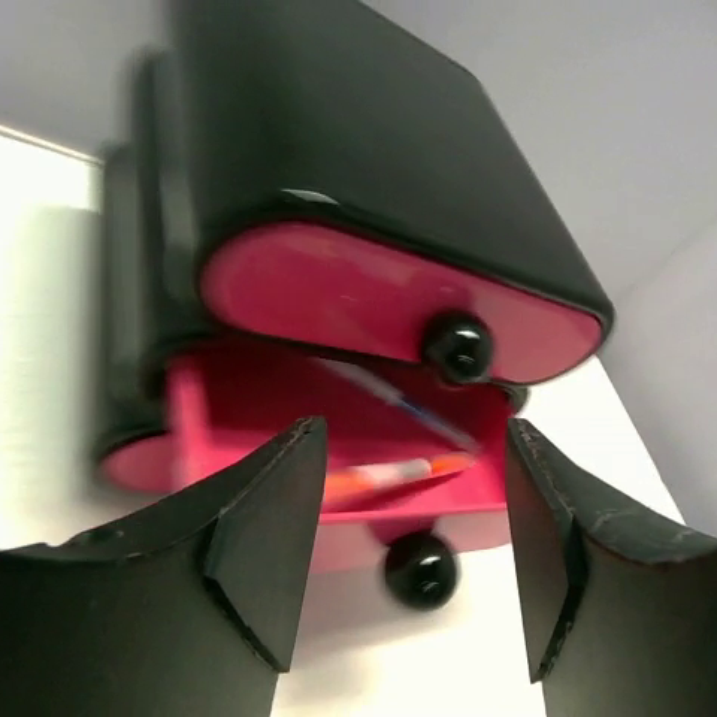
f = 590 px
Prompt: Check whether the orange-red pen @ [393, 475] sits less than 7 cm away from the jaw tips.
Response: No.

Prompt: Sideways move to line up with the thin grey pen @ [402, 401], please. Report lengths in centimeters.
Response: 1 cm to the left.

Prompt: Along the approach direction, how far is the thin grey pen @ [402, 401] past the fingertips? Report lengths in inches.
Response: 3 in.

